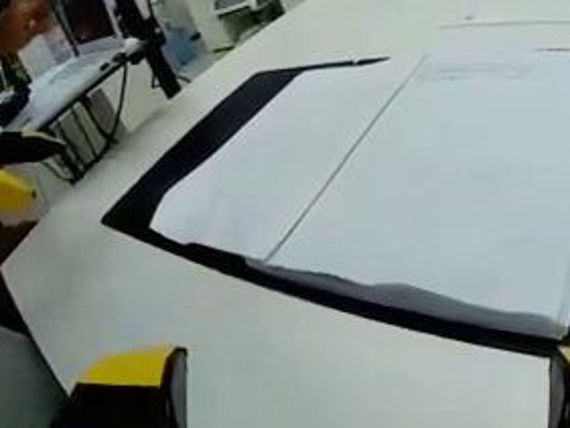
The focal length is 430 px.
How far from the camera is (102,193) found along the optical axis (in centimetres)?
54.1

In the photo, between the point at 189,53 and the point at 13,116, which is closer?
the point at 13,116

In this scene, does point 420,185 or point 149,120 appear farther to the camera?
point 149,120

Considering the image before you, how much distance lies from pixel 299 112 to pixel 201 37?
383.9cm

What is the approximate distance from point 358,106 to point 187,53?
380.0 centimetres

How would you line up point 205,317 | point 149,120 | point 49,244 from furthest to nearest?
point 149,120 → point 49,244 → point 205,317

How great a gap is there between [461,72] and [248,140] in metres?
0.229

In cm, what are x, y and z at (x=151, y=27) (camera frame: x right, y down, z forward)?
(-26.4, -34.0, 72.7)

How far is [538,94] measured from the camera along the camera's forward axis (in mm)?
289

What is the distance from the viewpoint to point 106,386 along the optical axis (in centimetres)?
12.3

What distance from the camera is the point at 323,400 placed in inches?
8.13

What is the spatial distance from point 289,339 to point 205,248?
13.0 cm

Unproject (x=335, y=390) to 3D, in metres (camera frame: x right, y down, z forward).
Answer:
(0.023, 0.092, 0.208)

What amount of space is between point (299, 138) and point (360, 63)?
163mm

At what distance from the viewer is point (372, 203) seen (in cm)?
28.4

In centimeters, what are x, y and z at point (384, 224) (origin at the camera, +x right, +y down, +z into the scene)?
(6.2, 0.7, 26.4)

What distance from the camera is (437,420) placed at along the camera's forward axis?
172 mm

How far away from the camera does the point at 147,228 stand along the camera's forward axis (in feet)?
1.373

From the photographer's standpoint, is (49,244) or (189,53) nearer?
(49,244)

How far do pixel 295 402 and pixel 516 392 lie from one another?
111mm

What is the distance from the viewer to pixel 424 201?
26.2 centimetres

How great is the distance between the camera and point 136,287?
0.352m

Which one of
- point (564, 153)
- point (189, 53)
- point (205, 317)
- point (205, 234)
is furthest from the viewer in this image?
point (189, 53)
